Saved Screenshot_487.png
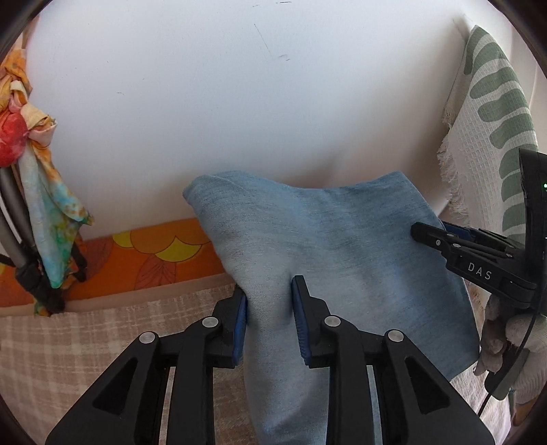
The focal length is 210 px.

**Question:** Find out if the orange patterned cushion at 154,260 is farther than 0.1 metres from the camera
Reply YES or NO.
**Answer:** YES.

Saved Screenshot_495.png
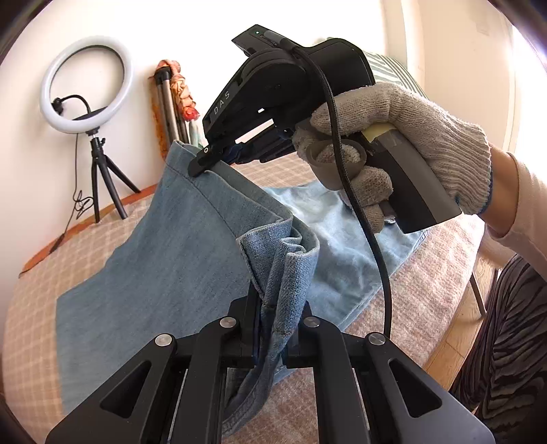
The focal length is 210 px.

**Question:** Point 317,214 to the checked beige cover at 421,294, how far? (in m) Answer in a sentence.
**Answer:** I'd say 0.186 metres.

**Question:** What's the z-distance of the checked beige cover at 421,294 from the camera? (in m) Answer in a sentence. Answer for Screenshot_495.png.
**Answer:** I'd estimate 0.201 metres.

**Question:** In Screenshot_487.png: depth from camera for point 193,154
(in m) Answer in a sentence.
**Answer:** I'd estimate 0.180 metres.

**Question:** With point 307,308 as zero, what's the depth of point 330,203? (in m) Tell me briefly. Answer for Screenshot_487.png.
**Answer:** Looks like 0.112 metres.

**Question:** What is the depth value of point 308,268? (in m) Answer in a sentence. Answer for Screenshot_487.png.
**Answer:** That's 0.151 metres.

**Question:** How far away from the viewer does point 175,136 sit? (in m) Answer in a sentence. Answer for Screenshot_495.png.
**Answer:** I'd estimate 0.426 metres.

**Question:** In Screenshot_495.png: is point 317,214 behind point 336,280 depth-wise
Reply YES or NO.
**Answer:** YES.

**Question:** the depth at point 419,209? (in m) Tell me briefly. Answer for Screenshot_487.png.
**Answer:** Close to 0.184 metres.

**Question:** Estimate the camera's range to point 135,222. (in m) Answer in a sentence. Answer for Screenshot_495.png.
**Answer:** I'd say 0.364 metres.

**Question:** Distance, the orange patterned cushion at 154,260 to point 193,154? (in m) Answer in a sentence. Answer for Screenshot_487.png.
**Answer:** I'd say 0.109 metres.

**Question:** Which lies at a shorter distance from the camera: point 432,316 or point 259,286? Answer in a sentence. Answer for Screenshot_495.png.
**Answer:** It's point 259,286.

